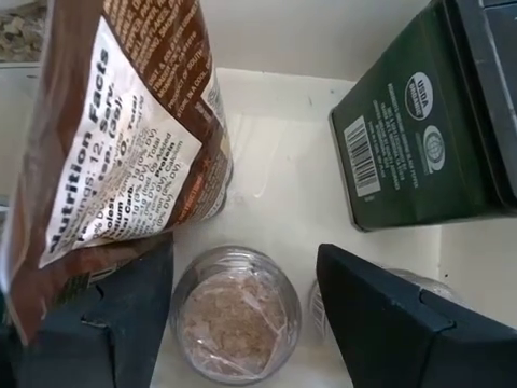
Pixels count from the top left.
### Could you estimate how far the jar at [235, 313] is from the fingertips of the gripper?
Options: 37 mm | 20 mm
20 mm

